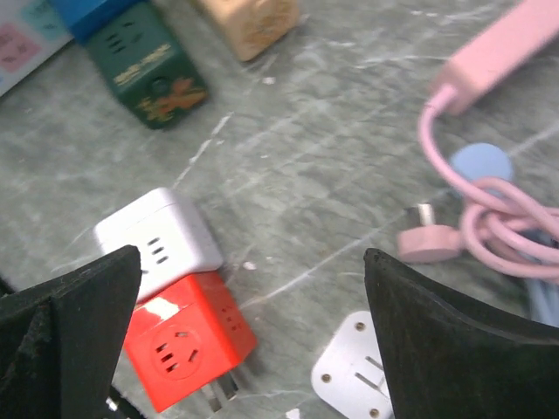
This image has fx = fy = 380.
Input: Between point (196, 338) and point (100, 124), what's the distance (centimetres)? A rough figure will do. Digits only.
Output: 20
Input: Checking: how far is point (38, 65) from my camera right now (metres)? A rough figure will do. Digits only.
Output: 0.31
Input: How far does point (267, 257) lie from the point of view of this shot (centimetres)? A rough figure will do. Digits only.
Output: 28
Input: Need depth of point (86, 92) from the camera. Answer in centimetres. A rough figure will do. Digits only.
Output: 31
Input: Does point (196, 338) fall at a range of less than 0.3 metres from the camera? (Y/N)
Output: Y
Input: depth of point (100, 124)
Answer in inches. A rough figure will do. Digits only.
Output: 12
